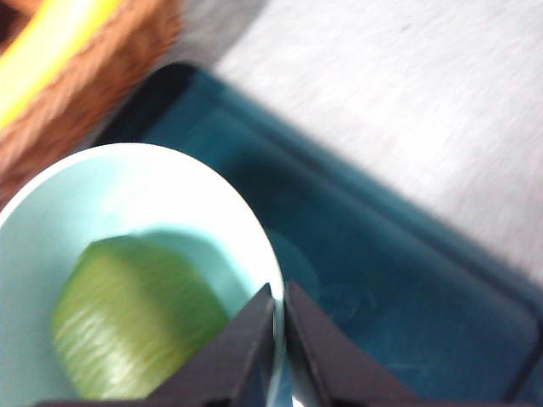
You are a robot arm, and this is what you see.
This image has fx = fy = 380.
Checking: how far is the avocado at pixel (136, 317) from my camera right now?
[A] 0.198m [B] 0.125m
[B]
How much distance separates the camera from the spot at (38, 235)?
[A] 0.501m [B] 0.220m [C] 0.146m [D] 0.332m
[C]
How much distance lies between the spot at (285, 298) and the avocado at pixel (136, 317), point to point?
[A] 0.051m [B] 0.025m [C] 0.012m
[A]
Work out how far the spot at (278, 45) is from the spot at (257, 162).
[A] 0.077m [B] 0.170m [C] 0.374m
[A]
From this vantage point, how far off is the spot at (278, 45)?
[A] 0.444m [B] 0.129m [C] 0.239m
[C]
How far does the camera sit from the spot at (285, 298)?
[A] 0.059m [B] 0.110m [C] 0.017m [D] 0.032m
[B]
